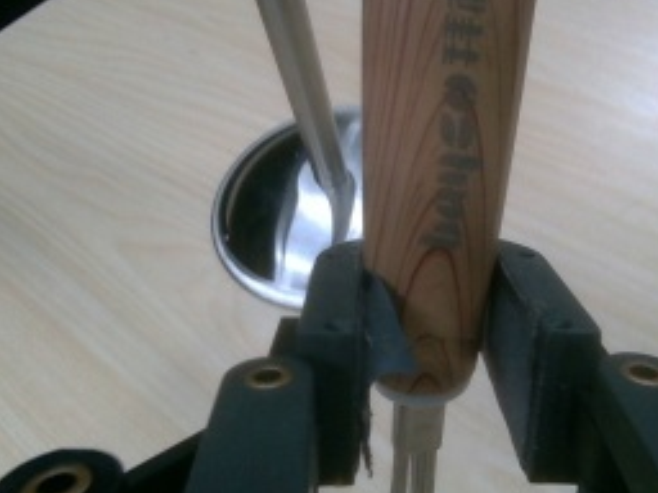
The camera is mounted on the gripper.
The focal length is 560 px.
**Determine the distance from the surface at [114, 209] to the wooden handle seen at [445, 121]. Use millimetres. Return JSON.**
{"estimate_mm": 310}

**From the viewpoint of this shot, is the wooden handle seen at [445, 121] under 40 mm away? Return JSON.**
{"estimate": false}

**which is deeper the surface at [448, 270] or the surface at [232, 160]
Return JSON.**
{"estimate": "surface at [232, 160]"}

**depth of the surface at [114, 209]
Use millimetres. Return JSON.**
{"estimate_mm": 352}

